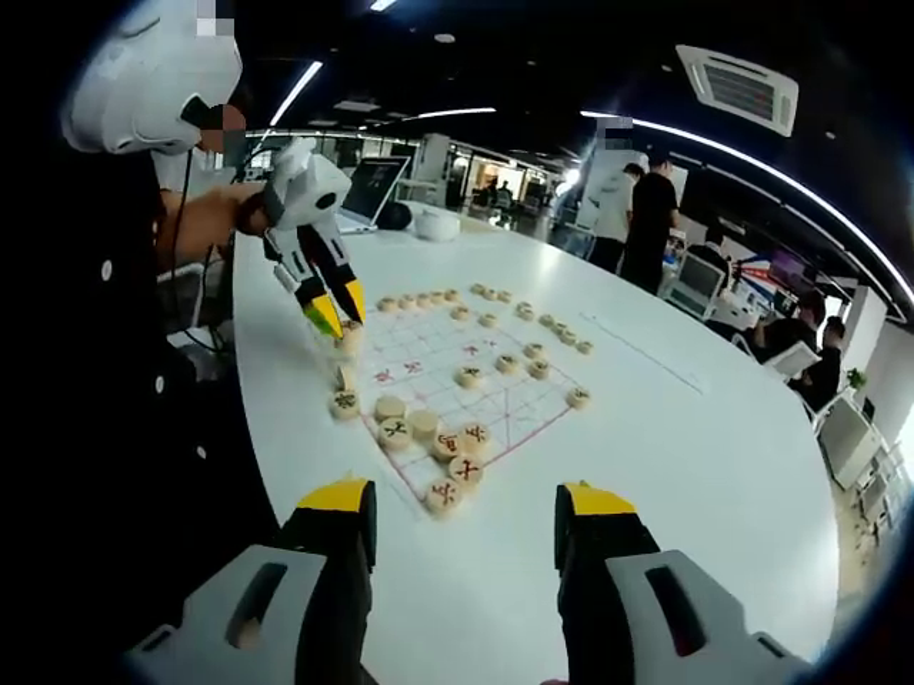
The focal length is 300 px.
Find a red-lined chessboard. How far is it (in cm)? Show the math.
Pixel: (414, 350)
Endpoints: (360, 353), (566, 400)
Size in pixels = √((566 − 360)² + (400 − 353)²) = 211 px
True size ≈ 24.0 cm
Depth = focal length × true size ÷ size in pixels = 300 × 24.0 ÷ 211 = 34.1 cm
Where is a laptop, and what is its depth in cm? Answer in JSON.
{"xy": [376, 174], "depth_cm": 85.5}
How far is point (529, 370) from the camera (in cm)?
36.5
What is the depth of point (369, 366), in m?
0.311
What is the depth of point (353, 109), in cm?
400.3
